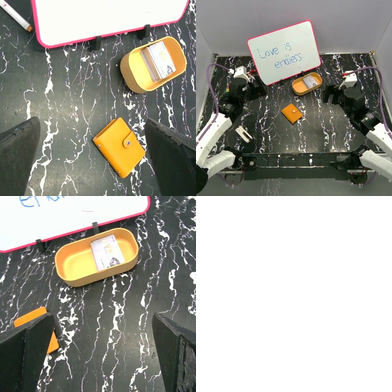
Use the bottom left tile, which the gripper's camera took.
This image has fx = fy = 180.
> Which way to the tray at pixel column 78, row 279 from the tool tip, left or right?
left
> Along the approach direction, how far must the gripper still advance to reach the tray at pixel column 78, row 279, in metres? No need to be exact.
0.19
